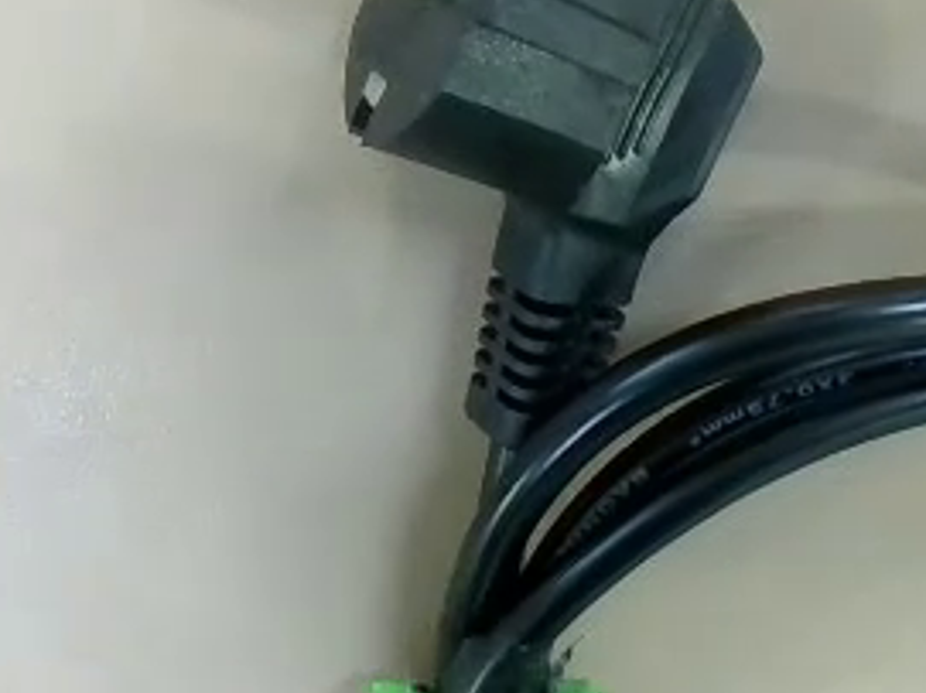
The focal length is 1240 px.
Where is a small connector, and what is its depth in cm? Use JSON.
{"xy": [548, 49], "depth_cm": 10.9}
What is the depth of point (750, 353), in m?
0.137
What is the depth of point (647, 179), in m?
0.117
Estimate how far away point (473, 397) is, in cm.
14.3
